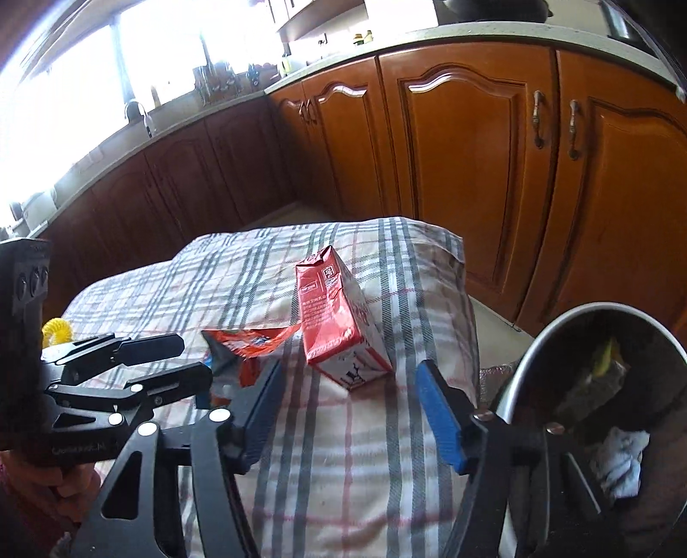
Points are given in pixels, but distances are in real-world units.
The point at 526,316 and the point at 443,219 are 346 millimeters apart.
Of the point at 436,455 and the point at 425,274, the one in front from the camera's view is the point at 436,455.
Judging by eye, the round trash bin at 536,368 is 125 millimeters from the camera.
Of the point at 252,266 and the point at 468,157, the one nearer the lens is the point at 252,266.
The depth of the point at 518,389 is 111 millimeters.
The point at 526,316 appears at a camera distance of 582 millimeters.
